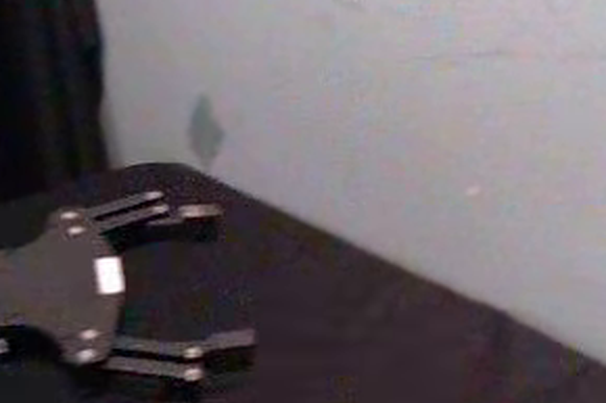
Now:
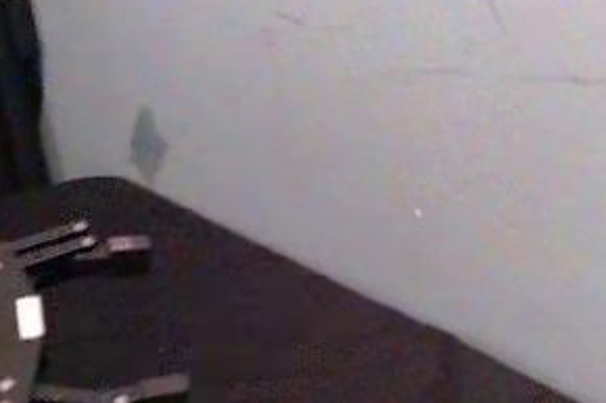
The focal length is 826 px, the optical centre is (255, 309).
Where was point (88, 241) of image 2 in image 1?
[161, 208]
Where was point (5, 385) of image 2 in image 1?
[88, 335]
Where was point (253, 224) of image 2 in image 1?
[309, 207]
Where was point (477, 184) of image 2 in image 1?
[528, 163]
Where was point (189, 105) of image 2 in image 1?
[247, 92]
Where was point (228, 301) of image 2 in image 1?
[285, 279]
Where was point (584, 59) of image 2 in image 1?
out of view
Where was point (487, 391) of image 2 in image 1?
[536, 363]
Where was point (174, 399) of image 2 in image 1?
[243, 352]
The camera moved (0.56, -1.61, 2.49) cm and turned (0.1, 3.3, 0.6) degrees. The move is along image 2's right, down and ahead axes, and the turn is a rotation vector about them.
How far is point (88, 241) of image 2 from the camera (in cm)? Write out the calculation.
Match in image 1: (161, 208)
Lens distortion: small
With the camera's turn undone = (161, 208) rotated by (-0.1, -3.3, -0.6) degrees = (111, 210)
Parallax in y = 210 - 241 = -31 px
Pixels from centre = 210 - 309 = -99 px
Depth = (focal length * move down - pixels from centre * move ahead) / parallax = (826 * (-1.61) - (-99) * 2.49) / (-31) = (-1329.86 - (-246.51)) / (-31) = -1083.35 / (-31) = 34.9 cm
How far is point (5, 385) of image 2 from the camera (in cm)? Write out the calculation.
Match in image 1: (88, 335)
Lens distortion: small
With the camera's turn undone = (88, 335) rotated by (-0.1, -3.3, -0.6) degrees = (38, 339)
Parallax in y = 339 - 385 = -46 px
Pixels from centre = 339 - 309 = 30 px
Depth = (focal length * move down - pixels from centre * move ahead) / parallax = (826 * (-1.61) - 30 * 2.49) / (-46) = (-1329.86 - 74.7) / (-46) = -1404.56 / (-46) = 30.5 cm
